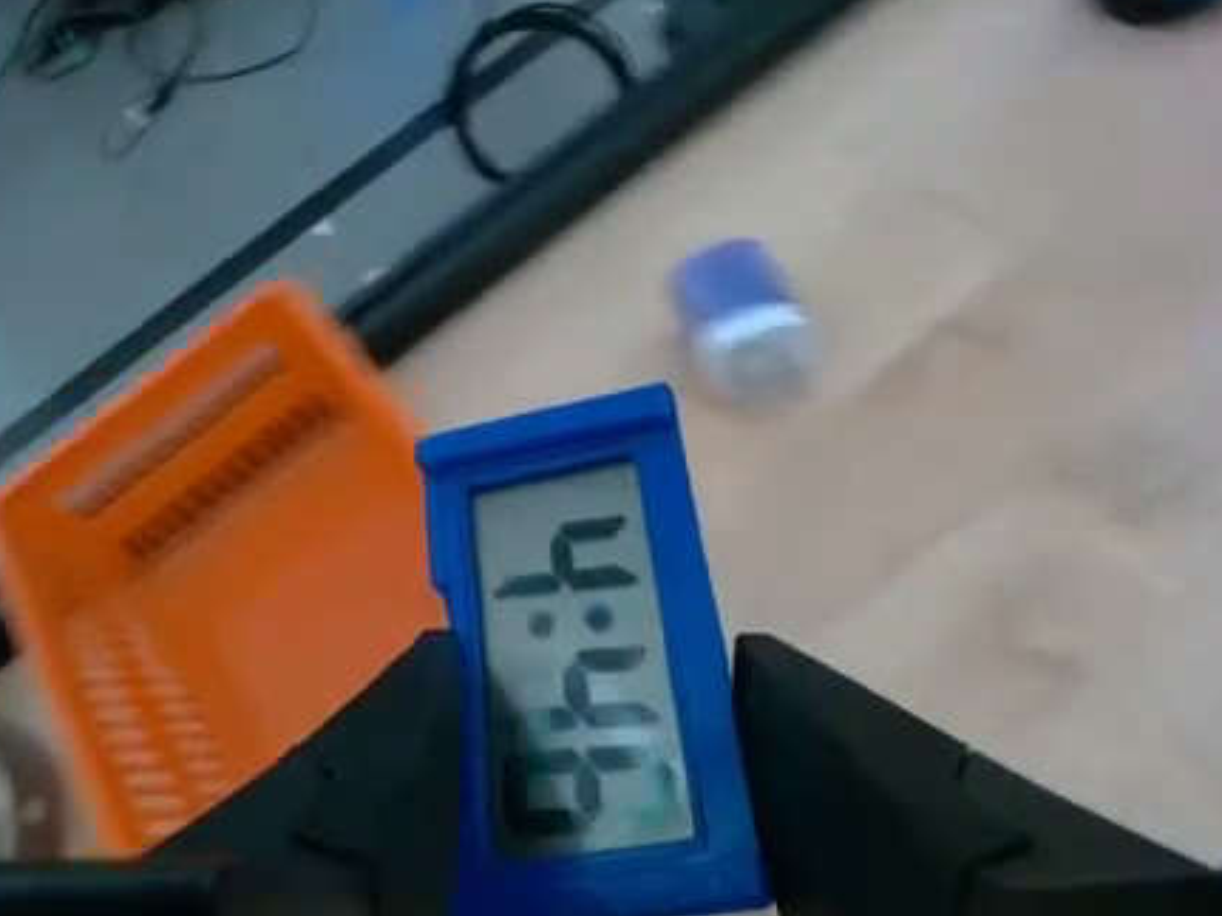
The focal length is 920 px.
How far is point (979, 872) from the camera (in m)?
0.058
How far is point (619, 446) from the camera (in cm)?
10.6
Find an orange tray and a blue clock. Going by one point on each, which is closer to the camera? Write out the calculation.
Orange tray: at (211, 543), depth ~ 29.8 cm
Blue clock: at (608, 832), depth ~ 9.2 cm
Depths: 9.2 < 29.8
Closer to the camera: blue clock
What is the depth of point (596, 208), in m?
0.315
